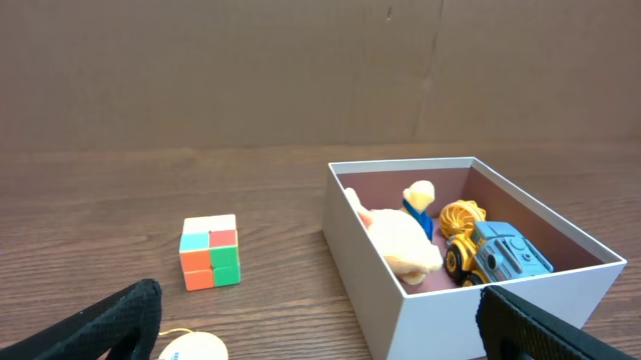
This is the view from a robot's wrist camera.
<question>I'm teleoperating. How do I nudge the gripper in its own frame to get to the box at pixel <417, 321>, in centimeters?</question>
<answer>6.4 to the right; 10.6 down; 8.2 forward</answer>
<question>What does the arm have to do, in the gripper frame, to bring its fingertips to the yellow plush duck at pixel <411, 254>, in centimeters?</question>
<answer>8.0 to the right; 11.6 down; 16.3 forward</answer>
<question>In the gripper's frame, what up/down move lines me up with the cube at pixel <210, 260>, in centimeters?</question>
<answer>11.9 down</answer>
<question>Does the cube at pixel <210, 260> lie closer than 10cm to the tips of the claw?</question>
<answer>no</answer>
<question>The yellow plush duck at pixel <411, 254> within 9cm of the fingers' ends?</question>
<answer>no</answer>
